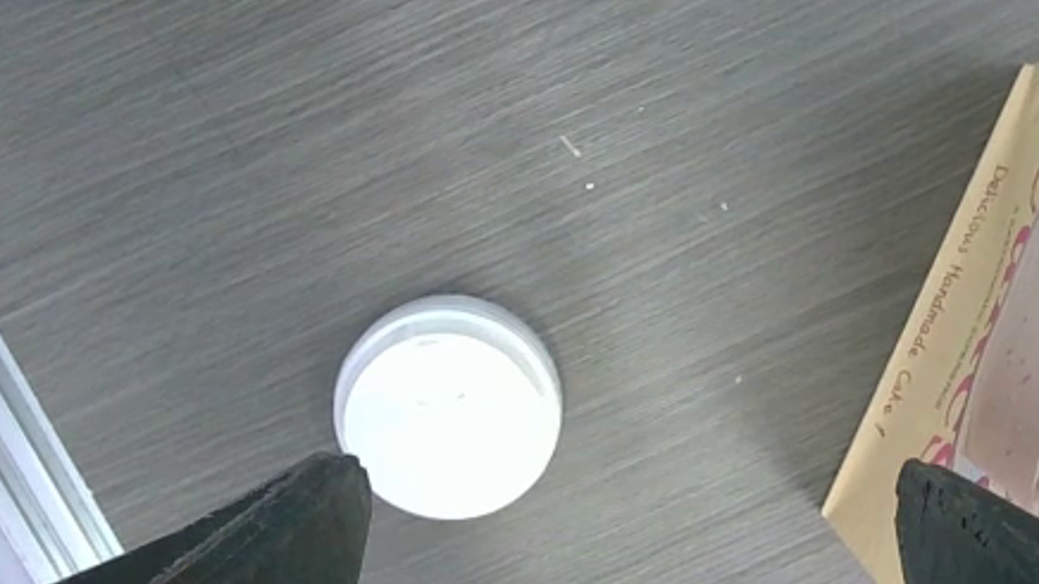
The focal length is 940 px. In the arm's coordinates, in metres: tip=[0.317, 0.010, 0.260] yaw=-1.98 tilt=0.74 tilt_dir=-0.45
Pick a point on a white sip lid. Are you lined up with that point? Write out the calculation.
White sip lid: at (449, 396)
Going straight down, the gripper lands at: (608, 321)
Offset right in the picture ≈ -0.062 m
Offset up in the picture ≈ -0.026 m
Picture right, in the arm's axes = (cos(yaw), sin(yaw)) = (cos(-1.98), sin(-1.98)) = (-0.398, -0.917)
Picture up, in the arm's axes = (-sin(yaw), cos(yaw)) = (0.917, -0.398)
Move = offset right × picture right + offset up × picture up = -0.062 × (-0.398, -0.917) + (-0.026) × (0.917, -0.398) = (0.001, 0.067) m
Target = tip + move = (0.317, 0.010) + (0.001, 0.067) = (0.318, 0.077) m
Distance to move = √(0.001² + 0.067²) = 0.067 m
Lined up (within 0.02 m)? 0.067 ≥ 0.02, so no
